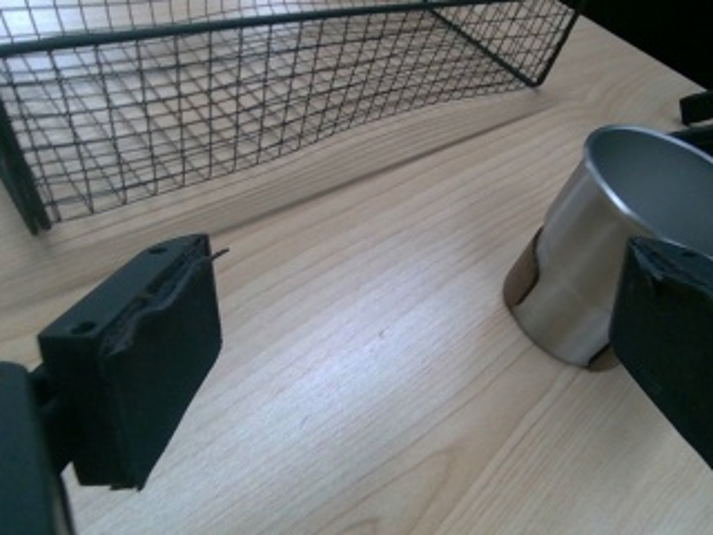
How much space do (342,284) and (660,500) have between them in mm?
158

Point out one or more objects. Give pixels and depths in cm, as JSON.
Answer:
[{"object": "shiny metal cup", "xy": [580, 255], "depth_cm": 17.9}]

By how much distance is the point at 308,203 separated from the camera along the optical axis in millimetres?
251

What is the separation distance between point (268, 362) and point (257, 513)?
5.5cm

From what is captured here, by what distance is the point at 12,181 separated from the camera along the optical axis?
0.185m

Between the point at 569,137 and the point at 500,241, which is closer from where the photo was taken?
the point at 500,241

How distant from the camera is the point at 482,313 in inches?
8.96

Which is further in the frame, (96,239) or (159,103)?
(159,103)

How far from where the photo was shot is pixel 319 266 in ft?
0.743

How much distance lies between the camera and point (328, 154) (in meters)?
0.280

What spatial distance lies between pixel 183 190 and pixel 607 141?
0.196 m

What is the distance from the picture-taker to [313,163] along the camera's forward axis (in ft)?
0.894

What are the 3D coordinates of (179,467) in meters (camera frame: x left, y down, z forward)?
(0.058, 0.066, 0.162)

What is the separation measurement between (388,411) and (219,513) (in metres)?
0.068

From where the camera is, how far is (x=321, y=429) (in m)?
0.179

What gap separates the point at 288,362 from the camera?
193mm

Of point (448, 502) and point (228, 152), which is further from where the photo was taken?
point (228, 152)

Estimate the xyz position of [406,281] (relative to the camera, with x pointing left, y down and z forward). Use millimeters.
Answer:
(-24, 7, 231)
